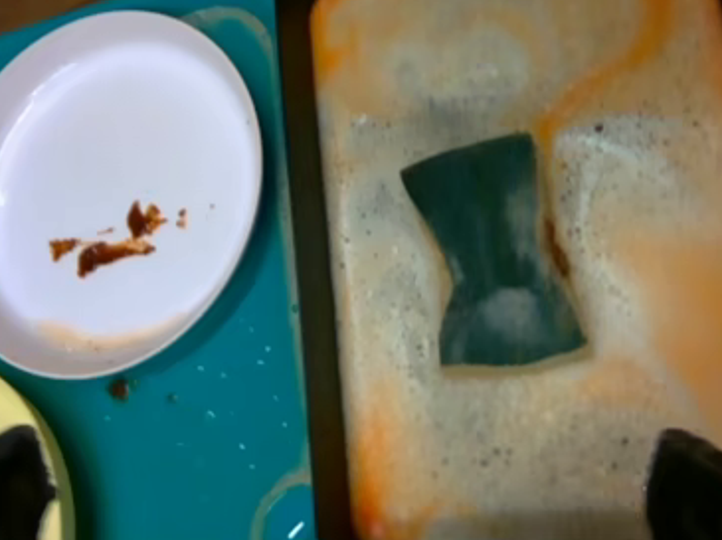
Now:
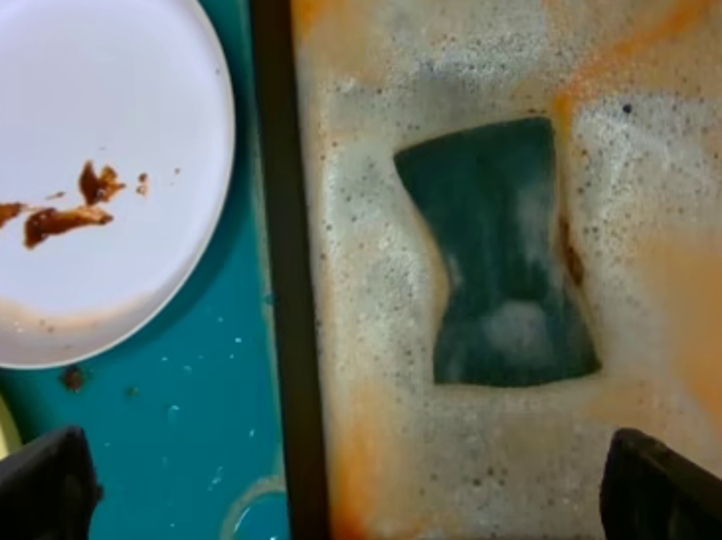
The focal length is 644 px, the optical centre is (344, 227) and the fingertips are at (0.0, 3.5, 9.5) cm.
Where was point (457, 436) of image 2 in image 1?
[465, 419]
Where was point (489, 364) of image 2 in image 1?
[488, 345]
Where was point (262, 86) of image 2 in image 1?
[289, 125]
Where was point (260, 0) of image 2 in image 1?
[287, 55]
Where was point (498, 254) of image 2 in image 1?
[492, 249]
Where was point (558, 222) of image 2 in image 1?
[544, 223]
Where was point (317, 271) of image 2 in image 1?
[337, 278]
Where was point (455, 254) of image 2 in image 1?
[456, 254]
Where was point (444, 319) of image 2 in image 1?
[447, 310]
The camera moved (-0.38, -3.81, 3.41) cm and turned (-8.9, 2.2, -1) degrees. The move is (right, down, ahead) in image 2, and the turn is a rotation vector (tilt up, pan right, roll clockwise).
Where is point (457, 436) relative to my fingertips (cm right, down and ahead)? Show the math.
Match in image 1: (465, 419)
Lens distortion: small
Corrected for the turn = (465, 419) rotated by (8.9, -2.2, 1) degrees = (434, 315)
Shift in y = 315 - 436 = -121 px
Pixels from centre = 315 - 227 = 88 px
Depth = (focal length · move down - pixels from centre · move ahead) / shift = (644 · (-3.81) - 88 · 3.41) / (-121) = (-2453.64 - 300.08) / (-121) = -2753.72 / (-121) = 22.8 cm
Right of the camera = (x - centre x) · depth / focal length = (457 - 344) · 22.8 / 644 = 4.0 cm
Down from the camera = (y - centre y) · depth / focal length = (436 - 227) · 22.8 / 644 = 7.4 cm
From the fingertips = (right, down, depth) - fingertips = (4.0, 7.4, 22.8) - (0.0, 3.5, 9.5) = (4.0, 3.9, 13.3) cm
If I closed now, would that point be between the fingertips? no
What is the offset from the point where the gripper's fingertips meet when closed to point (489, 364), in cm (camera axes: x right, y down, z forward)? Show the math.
Match in image 1: (488, 345)
Lens distortion: small
Corrected for the turn = (488, 345) rotated by (8.9, -2.2, 1) degrees = (459, 245)
Shift in y = 245 - 364 = -119 px
Pixels from centre = 245 - 227 = 18 px
Depth = (focal length · move down - pixels from centre · move ahead) / shift = (644 · (-3.81) - 18 · 3.41) / (-119) = (-2453.64 - 61.38) / (-119) = -2515.02 / (-119) = 21.1 cm
Right of the camera = (x - centre x) · depth / focal length = (489 - 344) · 21.1 / 644 = 4.8 cm
Down from the camera = (y - centre y) · depth / focal length = (364 - 227) · 21.1 / 644 = 4.5 cm
From the fingertips = (right, down, depth) - fingertips = (4.8, 4.5, 21.1) - (0.0, 3.5, 9.5) = (4.8, 1.0, 11.6) cm
If I closed now, would that point be between the fingertips? no
